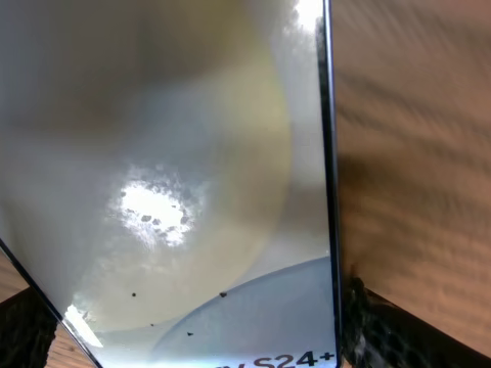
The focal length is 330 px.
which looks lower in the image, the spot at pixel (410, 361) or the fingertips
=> In the image, the spot at pixel (410, 361) appears lower than the fingertips.
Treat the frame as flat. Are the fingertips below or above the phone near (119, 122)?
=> In the frame, the fingertips are below the phone near (119, 122).
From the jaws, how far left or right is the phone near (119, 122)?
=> Around 0.7 in to the left.
